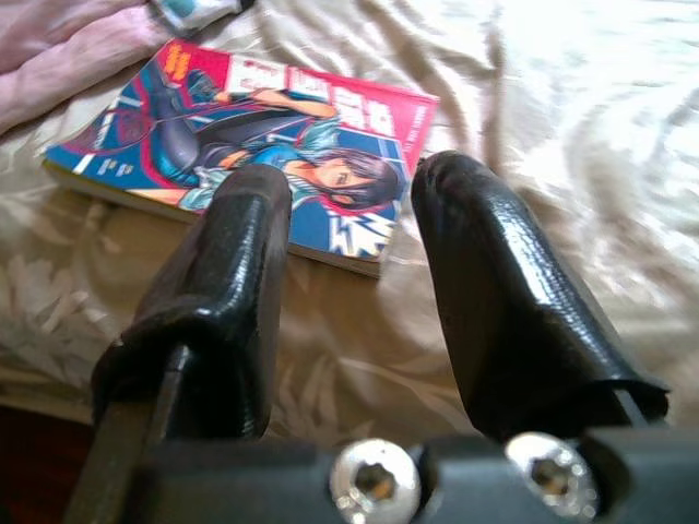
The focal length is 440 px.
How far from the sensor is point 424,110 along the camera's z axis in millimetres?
302

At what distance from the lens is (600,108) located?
1.024ft

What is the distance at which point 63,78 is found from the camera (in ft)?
1.014

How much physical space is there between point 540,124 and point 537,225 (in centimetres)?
27.2

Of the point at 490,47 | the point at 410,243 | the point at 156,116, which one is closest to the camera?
the point at 410,243

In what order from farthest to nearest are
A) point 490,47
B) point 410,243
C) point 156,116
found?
point 490,47 > point 156,116 > point 410,243

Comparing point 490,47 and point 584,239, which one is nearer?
point 584,239

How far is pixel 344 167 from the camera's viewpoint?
0.268 m

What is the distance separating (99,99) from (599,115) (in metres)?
0.359

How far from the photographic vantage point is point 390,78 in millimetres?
328

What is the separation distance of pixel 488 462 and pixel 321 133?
25.9 cm

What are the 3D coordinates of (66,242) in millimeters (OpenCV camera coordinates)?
(-170, -10, 266)

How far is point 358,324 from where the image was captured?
238mm

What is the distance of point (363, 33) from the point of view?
0.362 metres

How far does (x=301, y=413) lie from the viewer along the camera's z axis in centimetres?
26.1

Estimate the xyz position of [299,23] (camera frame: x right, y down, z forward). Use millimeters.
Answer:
(-38, -201, 370)

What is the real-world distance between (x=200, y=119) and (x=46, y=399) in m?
0.271

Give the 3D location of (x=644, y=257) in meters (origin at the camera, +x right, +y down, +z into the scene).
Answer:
(0.170, -0.001, 0.244)

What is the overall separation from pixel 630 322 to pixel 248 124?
255mm

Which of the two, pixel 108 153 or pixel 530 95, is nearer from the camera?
pixel 108 153

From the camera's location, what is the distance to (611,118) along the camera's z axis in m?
0.306

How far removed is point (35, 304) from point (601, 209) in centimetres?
35.0

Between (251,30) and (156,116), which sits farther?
(251,30)
